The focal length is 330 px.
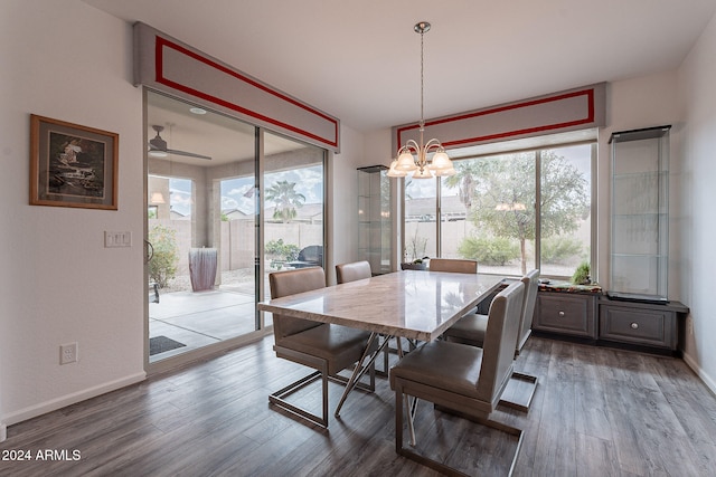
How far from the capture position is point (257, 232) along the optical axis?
3.64m

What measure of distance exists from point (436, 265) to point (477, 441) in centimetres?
198

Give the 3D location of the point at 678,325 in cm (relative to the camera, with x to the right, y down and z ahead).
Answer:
(296, 80, 306)

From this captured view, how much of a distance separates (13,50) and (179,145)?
1124 mm

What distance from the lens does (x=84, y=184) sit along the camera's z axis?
2.31m

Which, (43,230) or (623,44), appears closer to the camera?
(43,230)

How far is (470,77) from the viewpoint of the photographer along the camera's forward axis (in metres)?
3.38

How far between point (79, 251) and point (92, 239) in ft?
0.36

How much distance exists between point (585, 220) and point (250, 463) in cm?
416

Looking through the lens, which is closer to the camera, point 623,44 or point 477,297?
point 477,297

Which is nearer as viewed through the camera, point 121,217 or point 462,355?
point 462,355

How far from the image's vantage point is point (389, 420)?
2.05 metres

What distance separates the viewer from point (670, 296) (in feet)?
10.6

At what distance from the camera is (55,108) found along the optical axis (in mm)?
2168

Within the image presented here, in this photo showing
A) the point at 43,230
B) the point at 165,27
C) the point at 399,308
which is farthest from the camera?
the point at 165,27

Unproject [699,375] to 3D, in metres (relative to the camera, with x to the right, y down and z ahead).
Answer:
(2.68, 1.08, 2.61)

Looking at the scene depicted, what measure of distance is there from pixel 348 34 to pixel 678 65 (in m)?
3.15

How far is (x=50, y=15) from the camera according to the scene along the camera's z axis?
2139 millimetres

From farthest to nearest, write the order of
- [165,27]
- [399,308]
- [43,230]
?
[165,27] → [43,230] → [399,308]

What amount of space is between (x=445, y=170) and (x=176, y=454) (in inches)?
95.5

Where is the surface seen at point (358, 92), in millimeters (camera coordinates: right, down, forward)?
(6, -1653, 3744)

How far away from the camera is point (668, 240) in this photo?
318 cm

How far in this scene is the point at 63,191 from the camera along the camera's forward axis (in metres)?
2.21
